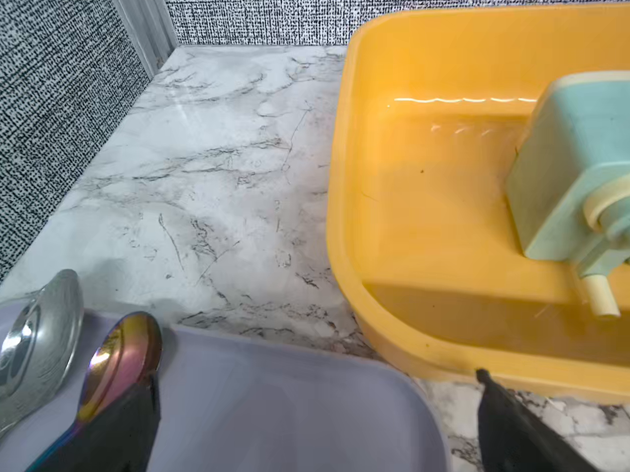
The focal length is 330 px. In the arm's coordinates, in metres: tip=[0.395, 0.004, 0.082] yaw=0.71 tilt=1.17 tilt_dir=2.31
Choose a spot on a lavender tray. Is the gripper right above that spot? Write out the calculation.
Lavender tray: at (285, 427)
Going straight down, the gripper lands at: (318, 438)
Error right in the picture ≈ -0.015 m
Error up in the picture ≈ 0.004 m
Picture right, in the arm's axes = (cos(yaw), sin(yaw)) = (cos(0.71), sin(0.71)) = (0.758, 0.652)
Picture up, in the arm's axes = (-sin(yaw), cos(yaw)) = (-0.652, 0.758)
Move = error right × picture right + error up × picture up = -0.015 × (0.758, 0.652) + 0.004 × (-0.652, 0.758) = (-0.014, -0.007) m
Target = tip + move = (0.395, 0.004) + (-0.014, -0.007) = (0.381, -0.003) m
Length of the move = √((-0.014)² + (-0.007)²) = 0.016 m
Lined up (within 0.02 m)? 0.016 < 0.02, so yes
